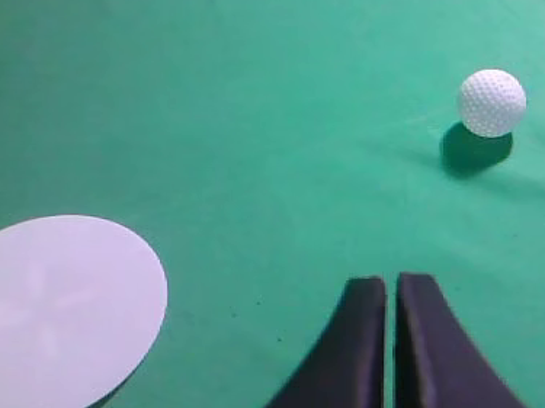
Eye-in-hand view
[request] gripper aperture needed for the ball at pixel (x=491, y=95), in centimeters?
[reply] The width across the ball at pixel (x=491, y=95) works out to 3.7 centimeters.
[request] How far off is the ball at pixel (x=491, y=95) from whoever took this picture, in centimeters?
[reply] From the viewpoint of this photo, the ball at pixel (x=491, y=95) is 40.3 centimeters away.
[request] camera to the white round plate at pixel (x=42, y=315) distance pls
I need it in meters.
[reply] In camera coordinates, the white round plate at pixel (x=42, y=315) has a depth of 0.357 meters.
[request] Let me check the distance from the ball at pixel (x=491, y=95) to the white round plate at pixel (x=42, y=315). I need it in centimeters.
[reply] From the ball at pixel (x=491, y=95) to the white round plate at pixel (x=42, y=315) it is 26.0 centimeters.
